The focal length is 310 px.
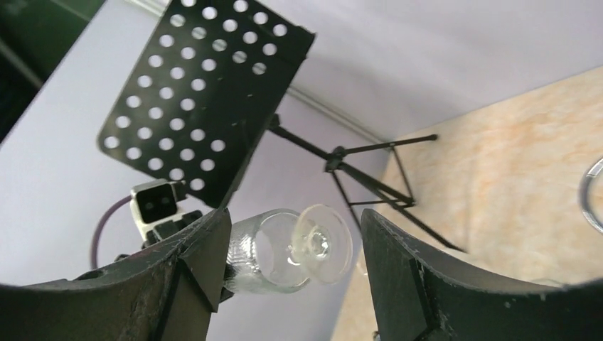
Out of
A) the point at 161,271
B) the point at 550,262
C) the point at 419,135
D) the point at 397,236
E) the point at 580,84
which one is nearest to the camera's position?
the point at 161,271

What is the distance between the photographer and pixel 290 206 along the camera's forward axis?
0.91 metres

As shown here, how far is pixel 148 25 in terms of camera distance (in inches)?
32.54

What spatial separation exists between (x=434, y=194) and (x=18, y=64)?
2758 millimetres

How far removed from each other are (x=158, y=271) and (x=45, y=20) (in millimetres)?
2113

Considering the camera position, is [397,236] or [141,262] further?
[397,236]

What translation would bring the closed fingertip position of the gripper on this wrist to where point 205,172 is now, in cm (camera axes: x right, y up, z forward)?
(-18.2, 2.0, 44.9)

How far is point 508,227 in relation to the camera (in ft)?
1.78

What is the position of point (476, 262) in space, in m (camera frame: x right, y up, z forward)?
(0.326, -0.167, 0.567)

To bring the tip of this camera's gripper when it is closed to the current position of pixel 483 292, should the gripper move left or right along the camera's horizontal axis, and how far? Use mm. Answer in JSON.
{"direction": "right", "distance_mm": 35}

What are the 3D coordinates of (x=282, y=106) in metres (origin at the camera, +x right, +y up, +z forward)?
(-0.059, 0.205, 0.948)

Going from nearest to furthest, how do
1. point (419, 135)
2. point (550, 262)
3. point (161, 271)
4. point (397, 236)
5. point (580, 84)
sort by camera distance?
1. point (161, 271)
2. point (397, 236)
3. point (550, 262)
4. point (580, 84)
5. point (419, 135)

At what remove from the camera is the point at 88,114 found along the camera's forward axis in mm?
749

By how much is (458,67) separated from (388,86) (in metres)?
0.18

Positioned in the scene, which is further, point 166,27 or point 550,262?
point 166,27

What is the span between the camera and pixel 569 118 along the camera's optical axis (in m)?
0.54

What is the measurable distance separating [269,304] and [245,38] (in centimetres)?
67.8

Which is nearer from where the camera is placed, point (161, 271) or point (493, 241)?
point (161, 271)

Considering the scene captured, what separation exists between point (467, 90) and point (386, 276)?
28.93 inches

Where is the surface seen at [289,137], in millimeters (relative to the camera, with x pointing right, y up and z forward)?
(-27, 76, 666)

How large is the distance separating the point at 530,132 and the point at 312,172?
551 millimetres

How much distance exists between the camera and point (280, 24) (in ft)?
1.97

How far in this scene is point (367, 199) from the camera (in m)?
1.00

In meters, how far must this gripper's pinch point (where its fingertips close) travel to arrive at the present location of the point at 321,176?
0.81

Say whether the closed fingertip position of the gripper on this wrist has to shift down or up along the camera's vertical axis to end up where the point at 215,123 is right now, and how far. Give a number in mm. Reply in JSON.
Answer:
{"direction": "up", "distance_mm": 115}

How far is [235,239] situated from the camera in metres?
0.26

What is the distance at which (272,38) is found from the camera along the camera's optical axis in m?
0.60
